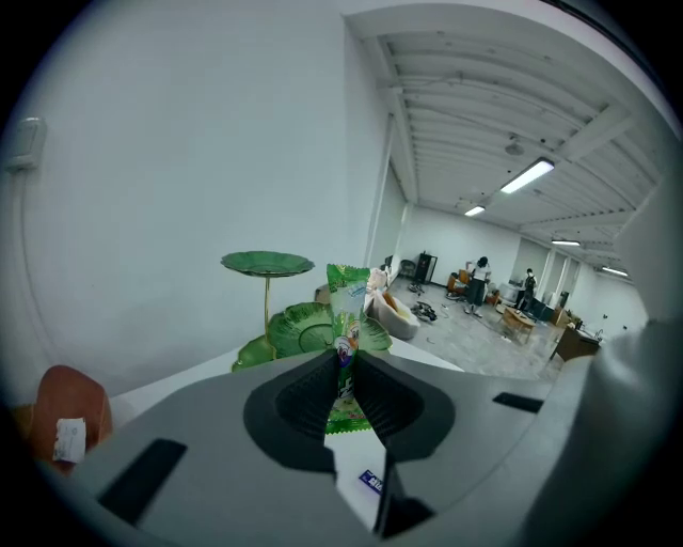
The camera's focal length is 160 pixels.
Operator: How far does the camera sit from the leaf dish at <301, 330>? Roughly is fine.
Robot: Along the camera's viewing axis, the leaf dish at <301, 330> is 27 centimeters out.
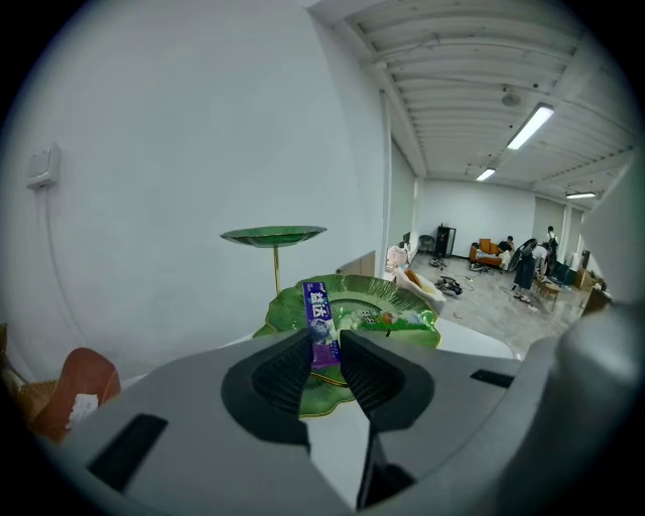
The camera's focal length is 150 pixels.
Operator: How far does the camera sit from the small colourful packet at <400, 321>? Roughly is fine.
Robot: Along the camera's viewing axis, the small colourful packet at <400, 321> is 14 centimeters out.
